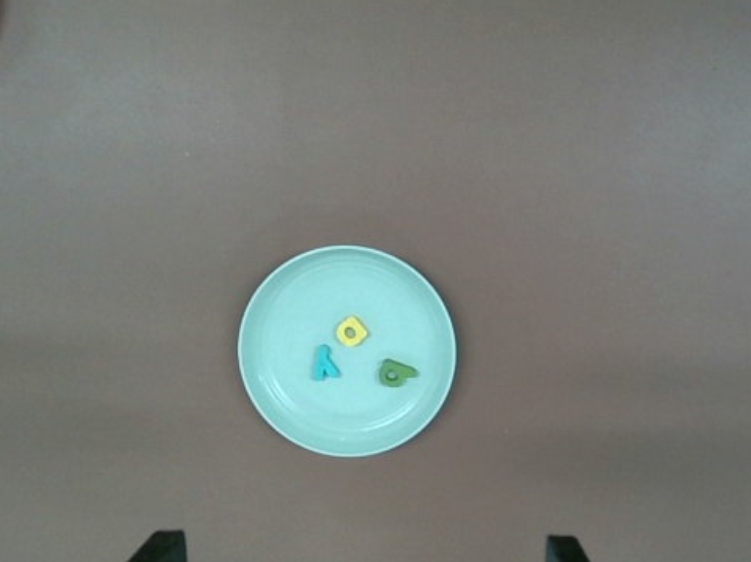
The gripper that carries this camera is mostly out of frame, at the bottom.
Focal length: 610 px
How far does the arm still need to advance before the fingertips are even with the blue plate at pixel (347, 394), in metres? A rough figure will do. 0.42
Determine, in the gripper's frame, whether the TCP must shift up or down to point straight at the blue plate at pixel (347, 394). down
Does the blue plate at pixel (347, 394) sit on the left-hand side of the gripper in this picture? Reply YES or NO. YES.
